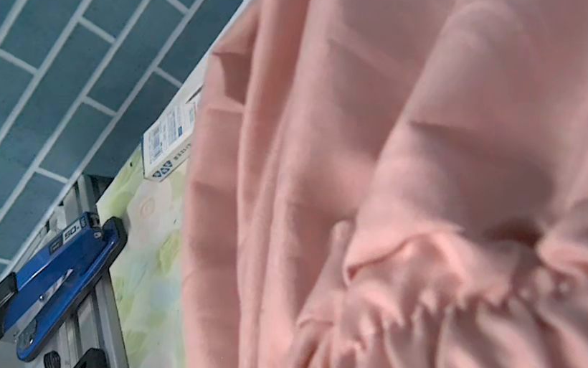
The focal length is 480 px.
Q: From where this photo was taken, how far away is point (73, 156)? (Unit: centimetres)
A: approximately 53 centimeters
Q: Point (51, 254) — depth? (Unit: centimetres)
A: approximately 42 centimeters
Q: From where this photo was taken, how far away is point (38, 337)? (Unit: centimetres)
A: approximately 44 centimeters
Q: So how far is point (26, 275) from point (160, 8)? (Unit: centimetres)
A: approximately 26 centimeters
Q: What's the z-distance of point (46, 87) from the camera? (Unit: centimetres)
A: approximately 47 centimeters
